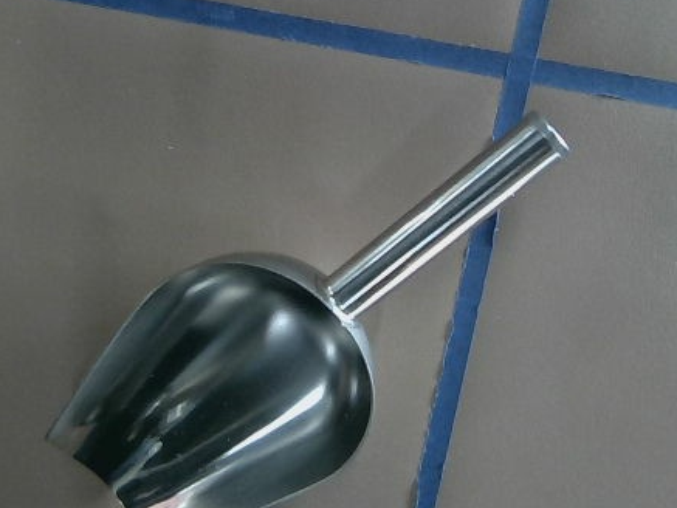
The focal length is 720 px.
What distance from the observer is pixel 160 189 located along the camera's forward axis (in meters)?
0.297

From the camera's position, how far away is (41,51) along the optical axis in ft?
0.946

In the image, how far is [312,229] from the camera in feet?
0.977

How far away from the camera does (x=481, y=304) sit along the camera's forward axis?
0.984 ft

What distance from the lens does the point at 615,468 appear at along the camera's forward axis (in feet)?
1.020

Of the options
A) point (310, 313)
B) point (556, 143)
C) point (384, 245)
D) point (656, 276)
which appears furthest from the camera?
point (656, 276)

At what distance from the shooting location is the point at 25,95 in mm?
292

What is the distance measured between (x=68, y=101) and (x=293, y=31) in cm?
9.8

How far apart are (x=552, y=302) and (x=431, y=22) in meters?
0.124

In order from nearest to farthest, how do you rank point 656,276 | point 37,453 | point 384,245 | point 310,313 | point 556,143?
point 556,143 < point 384,245 < point 310,313 < point 656,276 < point 37,453

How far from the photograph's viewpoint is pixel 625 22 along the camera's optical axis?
0.275 metres

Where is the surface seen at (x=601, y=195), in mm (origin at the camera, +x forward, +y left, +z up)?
(289, -105, 23)

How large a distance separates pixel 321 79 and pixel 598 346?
0.518 feet

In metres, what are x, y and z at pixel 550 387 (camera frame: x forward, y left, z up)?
(0.305, -0.088, -0.056)

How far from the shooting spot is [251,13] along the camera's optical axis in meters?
0.281

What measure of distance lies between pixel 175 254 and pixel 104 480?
101 mm

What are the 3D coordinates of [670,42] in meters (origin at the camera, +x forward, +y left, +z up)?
(0.275, -0.128, 0.082)

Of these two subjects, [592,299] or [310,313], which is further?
[592,299]

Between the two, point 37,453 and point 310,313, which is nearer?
point 310,313

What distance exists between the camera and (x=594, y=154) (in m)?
0.285

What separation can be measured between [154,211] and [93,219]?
2.7cm

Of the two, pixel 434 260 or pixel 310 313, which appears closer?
pixel 310 313

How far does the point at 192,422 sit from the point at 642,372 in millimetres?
185
